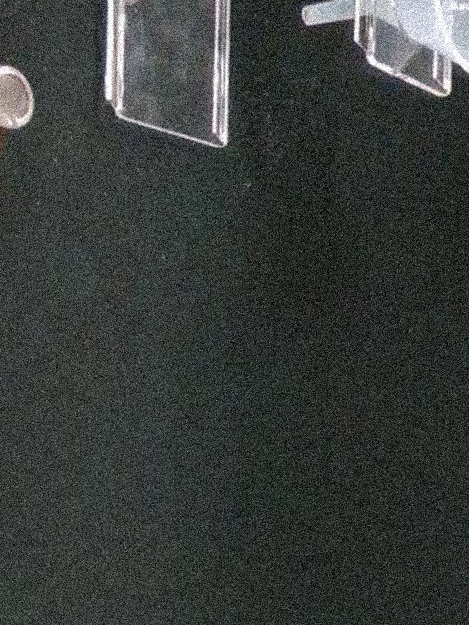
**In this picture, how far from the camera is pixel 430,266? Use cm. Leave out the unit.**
91.0

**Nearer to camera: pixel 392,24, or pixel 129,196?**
pixel 392,24

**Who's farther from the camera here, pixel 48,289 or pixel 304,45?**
pixel 304,45

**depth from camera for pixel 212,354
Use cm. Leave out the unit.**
70.9

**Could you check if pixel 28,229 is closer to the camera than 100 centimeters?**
yes

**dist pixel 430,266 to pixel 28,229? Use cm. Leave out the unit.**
41.7

